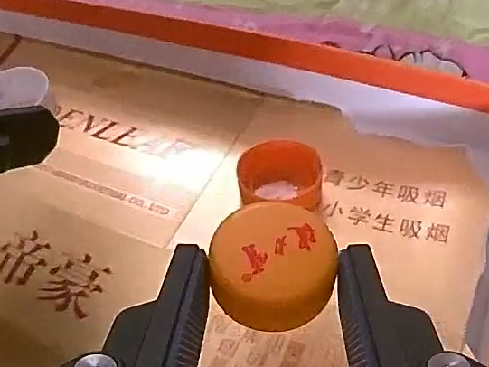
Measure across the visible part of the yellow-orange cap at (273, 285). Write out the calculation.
True size: about 3.0 cm
Endpoints: (273, 202), (273, 331)
Size in the image = 331 - 202 = 129 px
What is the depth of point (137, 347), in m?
0.082
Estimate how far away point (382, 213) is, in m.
0.193
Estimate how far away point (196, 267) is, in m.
0.110
